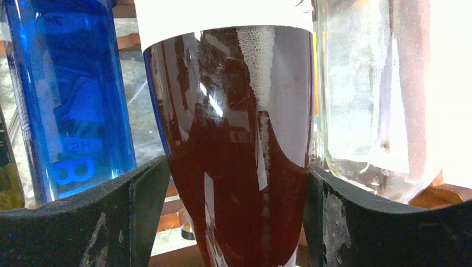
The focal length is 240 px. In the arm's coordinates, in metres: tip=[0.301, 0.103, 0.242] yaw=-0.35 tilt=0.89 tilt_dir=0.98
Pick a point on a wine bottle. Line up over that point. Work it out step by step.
Wine bottle: at (12, 197)
Going straight down, the gripper lands at: (231, 162)
Gap right in the image: about -0.156 m
Gap up in the image: about -0.033 m
Image right, in the arm's axes = (cos(yaw), sin(yaw)) = (cos(-0.35), sin(-0.35)) = (0.939, -0.343)
Image up, in the arm's axes = (-sin(yaw), cos(yaw)) = (0.343, 0.939)
Move = gap right * image right + gap up * image up = -0.156 * (0.939, -0.343) + (-0.033) * (0.343, 0.939) = (-0.158, 0.023) m
New position = tip + move = (0.301, 0.103) + (-0.158, 0.023) = (0.143, 0.126) m
Distance to move = sqrt((-0.158)^2 + 0.023^2) = 0.160 m
Lined up to begin with (within 0.02 m)? 0.160 >= 0.02, so no
